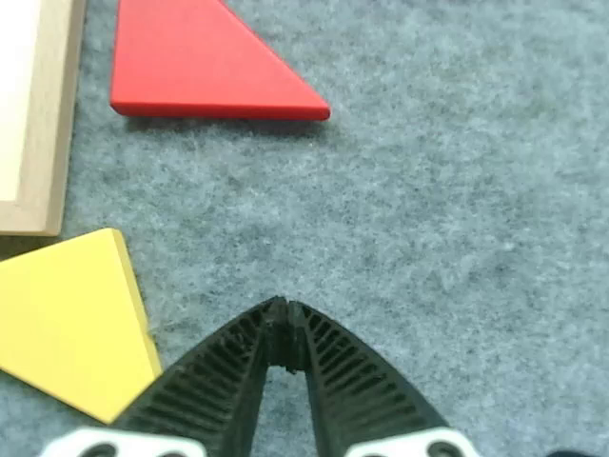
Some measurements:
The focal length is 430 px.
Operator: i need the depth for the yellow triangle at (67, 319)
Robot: That's 121 mm.
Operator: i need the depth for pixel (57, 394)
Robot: That's 119 mm.
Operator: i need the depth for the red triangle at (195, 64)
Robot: That's 133 mm.
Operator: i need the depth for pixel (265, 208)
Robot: That's 136 mm.
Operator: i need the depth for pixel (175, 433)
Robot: That's 77 mm.
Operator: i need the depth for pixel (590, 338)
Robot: That's 135 mm.
